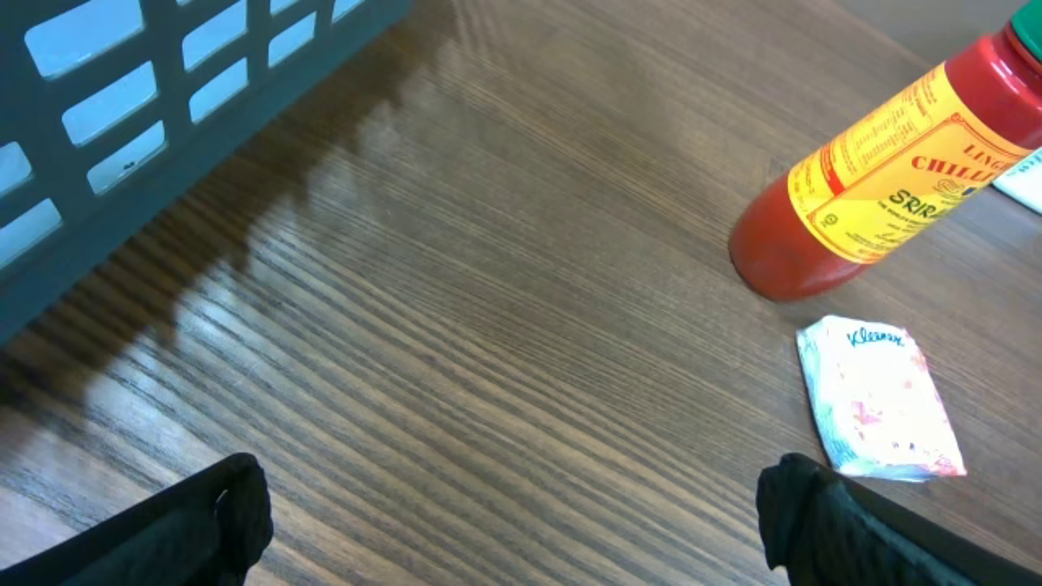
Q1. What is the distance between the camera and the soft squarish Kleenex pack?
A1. 0.233 m.

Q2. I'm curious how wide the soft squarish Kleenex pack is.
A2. 0.058 m.

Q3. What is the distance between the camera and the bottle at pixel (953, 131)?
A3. 0.191 m.

